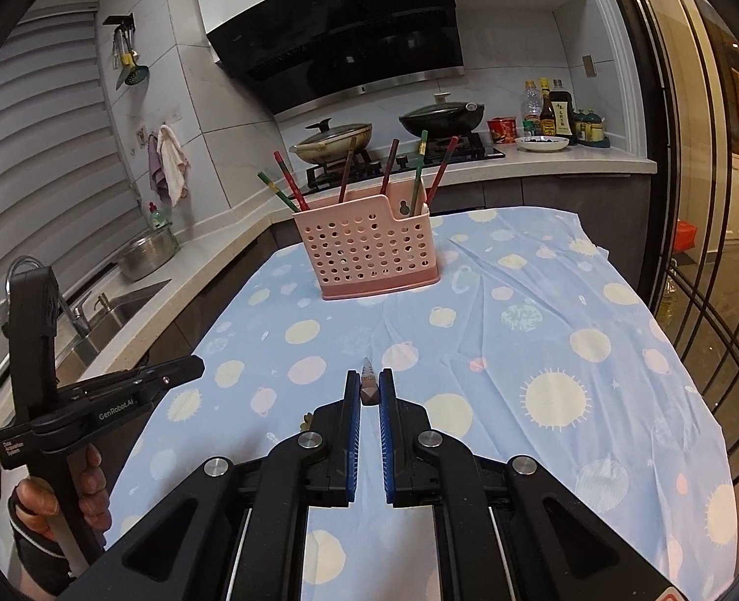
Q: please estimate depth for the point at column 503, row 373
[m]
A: The scene depth at the point at column 503, row 373 is 0.271 m.
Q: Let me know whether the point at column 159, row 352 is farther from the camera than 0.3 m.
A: Yes
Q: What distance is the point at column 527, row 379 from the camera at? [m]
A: The point at column 527, row 379 appears at a camera distance of 0.255 m.
